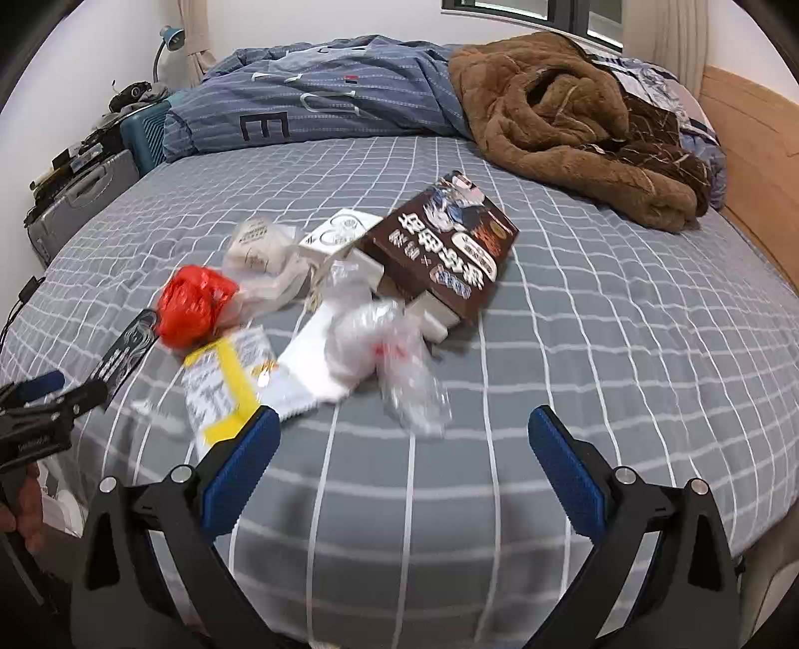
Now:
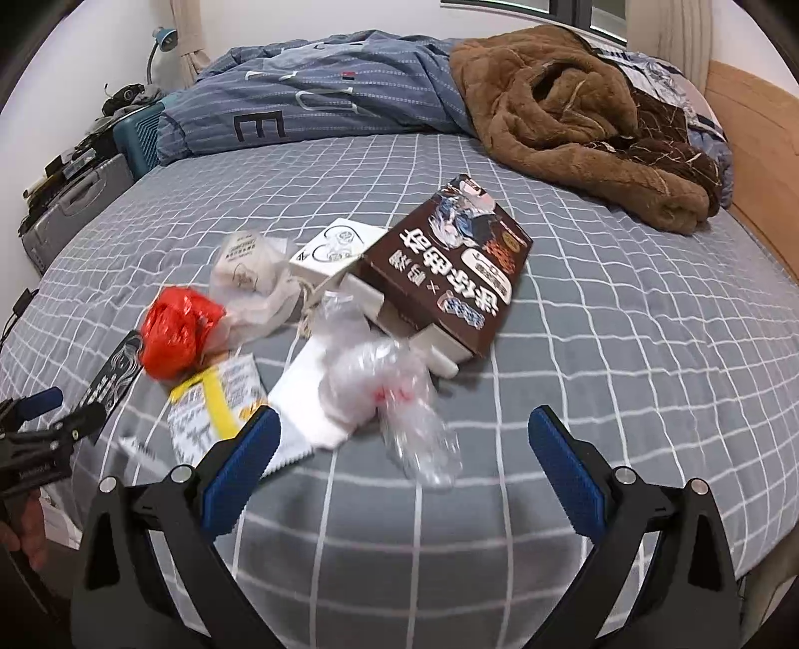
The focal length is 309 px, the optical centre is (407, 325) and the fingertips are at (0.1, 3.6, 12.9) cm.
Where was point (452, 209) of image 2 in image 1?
[445, 199]
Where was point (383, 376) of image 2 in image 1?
[382, 333]
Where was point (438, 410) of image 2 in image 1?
[430, 368]
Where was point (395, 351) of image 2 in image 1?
[393, 310]
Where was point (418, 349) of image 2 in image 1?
[413, 316]
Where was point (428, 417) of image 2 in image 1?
[422, 373]
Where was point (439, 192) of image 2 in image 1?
[434, 185]
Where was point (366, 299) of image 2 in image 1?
[369, 271]
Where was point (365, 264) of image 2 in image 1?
[368, 241]
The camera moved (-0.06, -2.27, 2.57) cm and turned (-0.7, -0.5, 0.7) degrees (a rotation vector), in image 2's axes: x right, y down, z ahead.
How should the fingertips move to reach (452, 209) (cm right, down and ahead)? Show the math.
In image 1: (445, 199)
Lens distortion: too large to triangulate
Estimated depth ≈ 21.2 cm
Right of the camera ≈ 3.3 cm
Down from the camera ≈ -8.5 cm
Offset = (right, down, depth) − fingertips = (3.3, -8.5, 21.2) − (0.1, 3.6, 12.9) = (3.2, -12.1, 8.3) cm
Between the fingers? no
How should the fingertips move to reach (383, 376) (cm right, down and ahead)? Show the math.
In image 1: (382, 333)
Lens distortion: small
With the camera's turn undone = (382, 333) rotated by (0.7, 0.5, -0.7) degrees = (385, 330)
Shift in y = 330 − 376 = -46 px
Pixels from centre = 330 − 325 = 5 px
Depth = (focal length × move down − pixels from centre × move ahead) ÷ shift = (309 × (-2.27) − 5 × 2.57) ÷ (-46) = (-701.43 − 12.85) ÷ (-46) = -714.28 ÷ (-46) = 15.5 cm
Right of the camera = (x − centre x) × depth ÷ focal length = (383 − 407) × 15.5 ÷ 309 = -1.2 cm
Down from the camera = (y − centre y) × depth ÷ focal length = (376 − 325) × 15.5 ÷ 309 = 2.6 cm
Offset = (right, down, depth) − fingertips = (-1.2, 2.6, 15.5) − (0.1, 3.6, 12.9) = (-1.3, -1.0, 2.6) cm
Between the fingers? no
